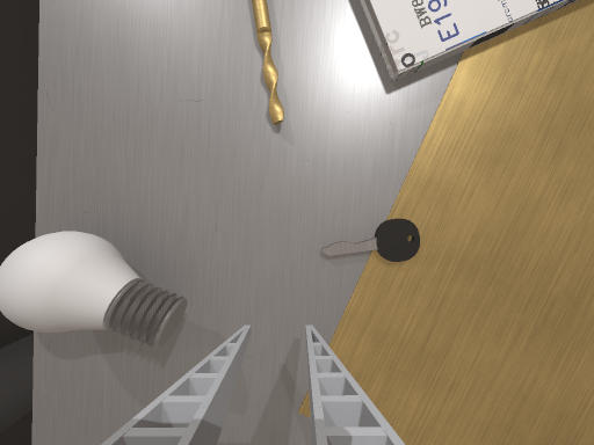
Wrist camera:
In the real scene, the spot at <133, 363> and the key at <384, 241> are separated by 6 inches, point to point.
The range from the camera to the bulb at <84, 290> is 4 inches.
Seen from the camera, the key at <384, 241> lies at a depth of 6 inches.
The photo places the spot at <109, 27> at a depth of 6 inches.
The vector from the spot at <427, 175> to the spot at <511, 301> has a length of 3 inches.
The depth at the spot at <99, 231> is 6 inches.
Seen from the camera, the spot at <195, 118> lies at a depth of 6 inches.
